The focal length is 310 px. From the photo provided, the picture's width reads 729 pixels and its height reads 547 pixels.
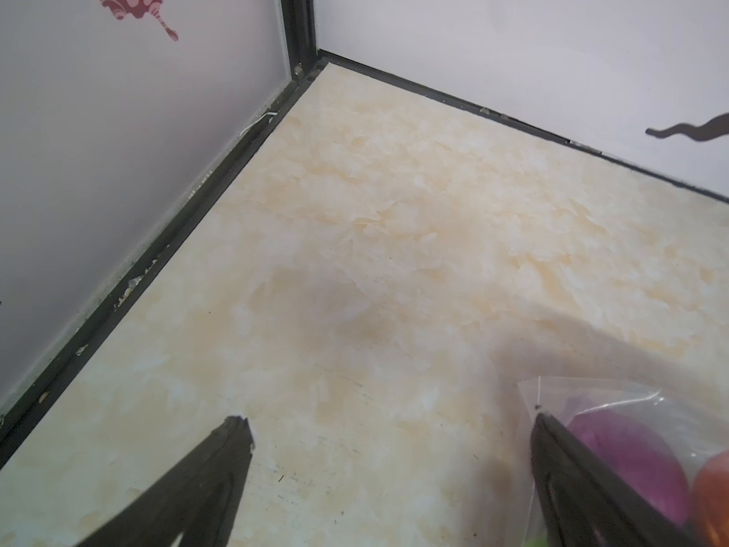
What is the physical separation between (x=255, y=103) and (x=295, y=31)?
10.3 centimetres

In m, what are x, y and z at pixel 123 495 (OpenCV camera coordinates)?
(-0.139, 0.120, 0.195)

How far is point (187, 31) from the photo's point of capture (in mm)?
279

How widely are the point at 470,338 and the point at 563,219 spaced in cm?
17.2

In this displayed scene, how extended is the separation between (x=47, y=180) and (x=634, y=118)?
22.68 inches

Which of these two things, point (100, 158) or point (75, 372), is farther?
point (100, 158)

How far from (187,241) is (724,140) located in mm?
592

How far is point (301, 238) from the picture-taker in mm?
277

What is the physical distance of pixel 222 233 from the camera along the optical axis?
0.275m

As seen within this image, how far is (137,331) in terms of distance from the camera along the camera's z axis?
235mm

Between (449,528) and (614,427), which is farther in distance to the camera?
(449,528)

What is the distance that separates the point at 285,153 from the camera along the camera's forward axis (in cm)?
32.1

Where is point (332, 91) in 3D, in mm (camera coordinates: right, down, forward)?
(-38, -208, 369)

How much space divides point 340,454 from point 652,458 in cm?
17.3

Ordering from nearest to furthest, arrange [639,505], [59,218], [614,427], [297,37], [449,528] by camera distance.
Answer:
[639,505] < [614,427] < [449,528] < [59,218] < [297,37]

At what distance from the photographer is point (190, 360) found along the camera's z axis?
8.99 inches

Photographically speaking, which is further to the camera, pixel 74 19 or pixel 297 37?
pixel 297 37

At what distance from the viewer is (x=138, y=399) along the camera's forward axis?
21.6 cm

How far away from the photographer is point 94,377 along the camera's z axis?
0.221 m

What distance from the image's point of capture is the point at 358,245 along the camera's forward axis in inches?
10.92

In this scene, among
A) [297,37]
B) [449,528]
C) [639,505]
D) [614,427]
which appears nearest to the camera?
[639,505]

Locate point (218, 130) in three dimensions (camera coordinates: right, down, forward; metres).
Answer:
(-0.164, -0.152, 0.353)

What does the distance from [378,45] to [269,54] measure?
140mm
